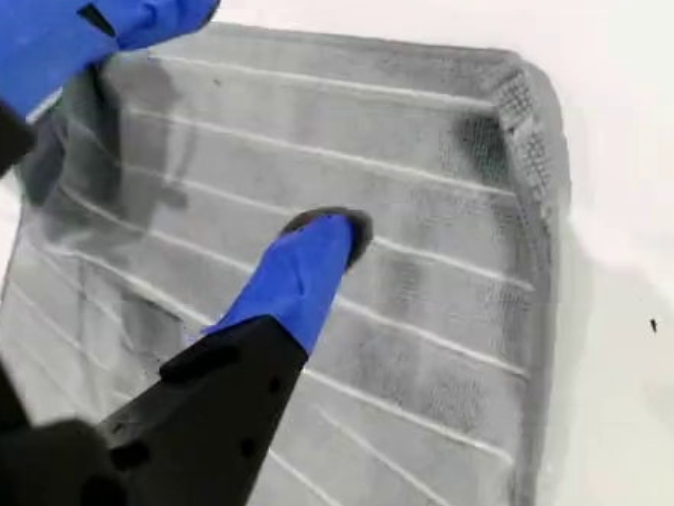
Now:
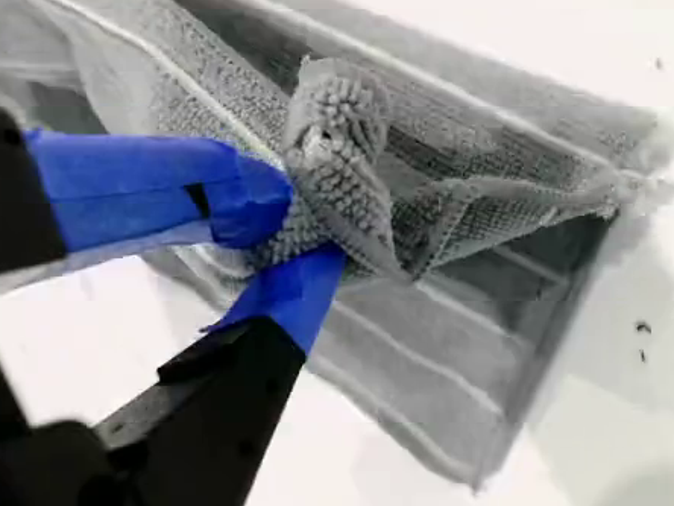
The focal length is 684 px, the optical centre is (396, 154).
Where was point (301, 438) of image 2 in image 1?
out of view
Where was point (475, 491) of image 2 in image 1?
out of view
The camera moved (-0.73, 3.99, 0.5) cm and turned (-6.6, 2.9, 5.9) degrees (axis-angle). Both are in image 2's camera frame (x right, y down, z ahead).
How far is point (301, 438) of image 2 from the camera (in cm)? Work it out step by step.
Same point in image 1: out of view, so can't triangulate
Estimated depth ~ 27.7 cm
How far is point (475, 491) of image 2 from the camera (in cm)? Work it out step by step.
Same point in image 1: out of view, so can't triangulate
Estimated depth ~ 23.3 cm
